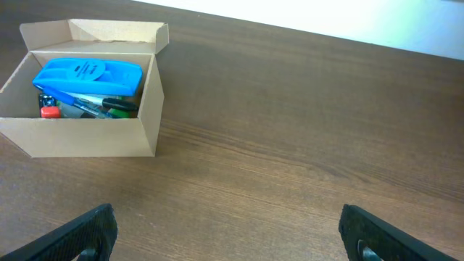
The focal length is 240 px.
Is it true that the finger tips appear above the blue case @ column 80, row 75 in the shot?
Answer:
no
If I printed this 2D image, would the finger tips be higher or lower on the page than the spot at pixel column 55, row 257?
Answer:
higher
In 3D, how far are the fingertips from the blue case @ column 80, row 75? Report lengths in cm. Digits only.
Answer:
34.3
